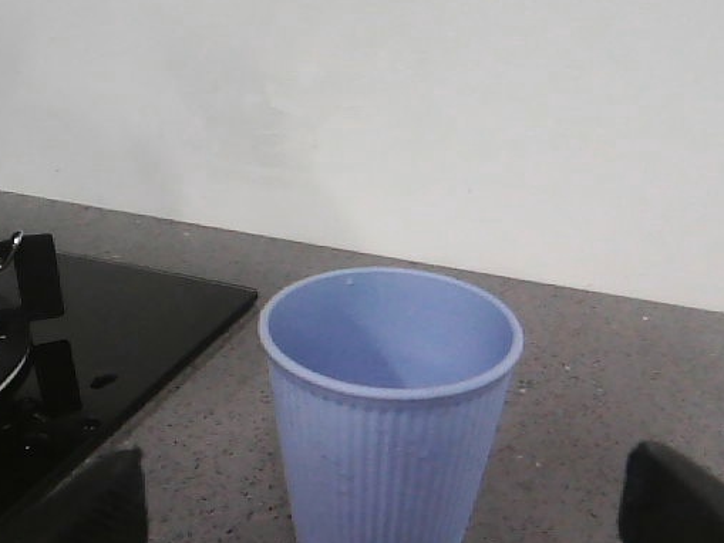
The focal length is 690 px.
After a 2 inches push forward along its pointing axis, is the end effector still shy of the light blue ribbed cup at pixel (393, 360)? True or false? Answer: true
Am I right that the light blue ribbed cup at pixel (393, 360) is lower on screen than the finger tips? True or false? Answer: false
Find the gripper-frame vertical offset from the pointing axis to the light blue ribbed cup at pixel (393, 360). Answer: 1.6 inches down
